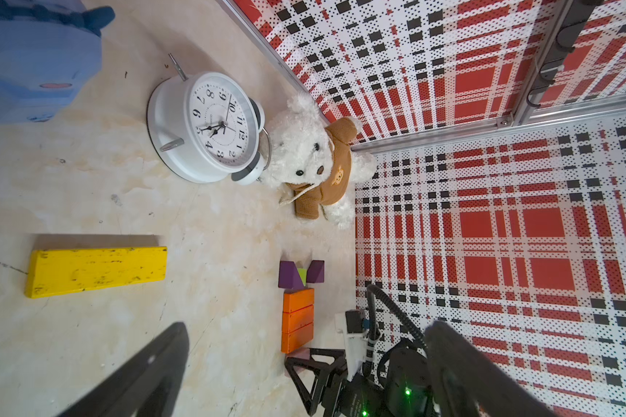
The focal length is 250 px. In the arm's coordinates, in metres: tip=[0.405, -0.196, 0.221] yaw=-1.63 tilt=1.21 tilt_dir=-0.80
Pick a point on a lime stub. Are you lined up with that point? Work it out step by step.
Lime stub: pixel (301, 276)
Going straight down, the gripper lands at: (76, 306)
Error right in the picture ≈ 0.318 m
Error up in the picture ≈ 0.020 m
Picture right, in the arm's axes = (cos(yaw), sin(yaw)) = (cos(-1.63), sin(-1.63)) = (-0.059, -0.998)
Picture up, in the arm's axes = (-sin(yaw), cos(yaw)) = (0.998, -0.059)
Move = error right * picture right + error up * picture up = 0.318 * (-0.059, -0.998) + 0.020 * (0.998, -0.059) = (0.001, -0.319) m
Goal = tip + move = (0.405, -0.196) + (0.001, -0.319) = (0.406, -0.515) m
Length of the move = sqrt(0.001^2 + (-0.319)^2) = 0.319 m
Lined up (within 0.02 m)? 0.319 >= 0.02, so no
